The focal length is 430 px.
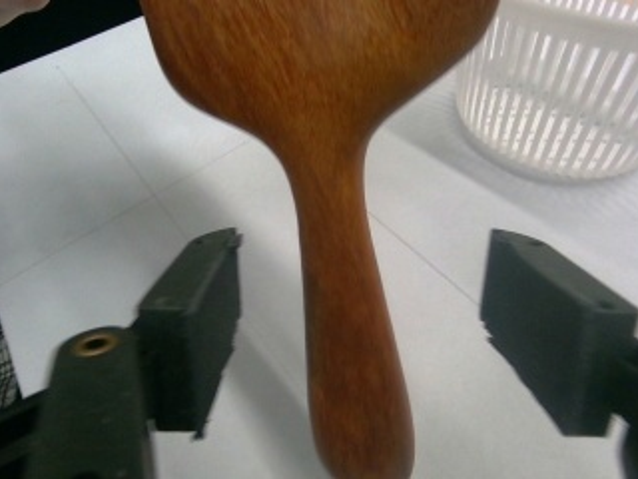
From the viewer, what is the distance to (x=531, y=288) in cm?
8.3

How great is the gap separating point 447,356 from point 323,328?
13.0cm

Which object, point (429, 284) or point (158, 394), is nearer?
point (158, 394)

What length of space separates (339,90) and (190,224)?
202 millimetres

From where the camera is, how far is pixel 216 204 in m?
0.275

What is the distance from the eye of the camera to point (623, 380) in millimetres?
69

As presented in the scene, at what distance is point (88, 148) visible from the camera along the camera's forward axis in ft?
1.062

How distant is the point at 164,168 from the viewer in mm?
301

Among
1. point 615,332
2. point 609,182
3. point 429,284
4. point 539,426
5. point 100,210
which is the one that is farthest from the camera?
point 100,210

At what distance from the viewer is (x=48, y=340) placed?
0.230 metres

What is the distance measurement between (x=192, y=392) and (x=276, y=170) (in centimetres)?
22.5

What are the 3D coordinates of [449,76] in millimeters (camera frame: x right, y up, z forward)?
(98, 122, 324)

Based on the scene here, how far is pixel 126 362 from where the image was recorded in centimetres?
6.5

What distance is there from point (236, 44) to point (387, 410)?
0.079 m

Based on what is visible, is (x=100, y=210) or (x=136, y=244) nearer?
(x=136, y=244)

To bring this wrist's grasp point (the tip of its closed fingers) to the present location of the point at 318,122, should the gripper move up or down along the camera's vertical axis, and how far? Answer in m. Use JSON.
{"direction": "up", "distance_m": 0.029}

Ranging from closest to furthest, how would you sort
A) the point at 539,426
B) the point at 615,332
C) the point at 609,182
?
the point at 615,332 → the point at 539,426 → the point at 609,182

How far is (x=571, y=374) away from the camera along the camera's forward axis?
2.83 inches

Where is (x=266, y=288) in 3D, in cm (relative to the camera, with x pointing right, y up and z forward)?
(-2.8, -2.6, 23.3)

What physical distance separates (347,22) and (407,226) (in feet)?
0.572

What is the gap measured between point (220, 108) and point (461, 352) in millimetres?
162

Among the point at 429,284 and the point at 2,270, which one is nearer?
the point at 429,284

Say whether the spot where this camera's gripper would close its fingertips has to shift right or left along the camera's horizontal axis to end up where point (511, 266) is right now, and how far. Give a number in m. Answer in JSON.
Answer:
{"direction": "right", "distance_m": 0.030}

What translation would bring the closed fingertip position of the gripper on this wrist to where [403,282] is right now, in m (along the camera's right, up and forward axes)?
(0.034, -0.016, 0.113)

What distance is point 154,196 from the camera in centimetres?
28.5

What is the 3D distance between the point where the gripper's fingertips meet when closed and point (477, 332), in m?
0.119

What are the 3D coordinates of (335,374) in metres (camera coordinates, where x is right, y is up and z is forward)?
(0.003, -0.028, 0.089)
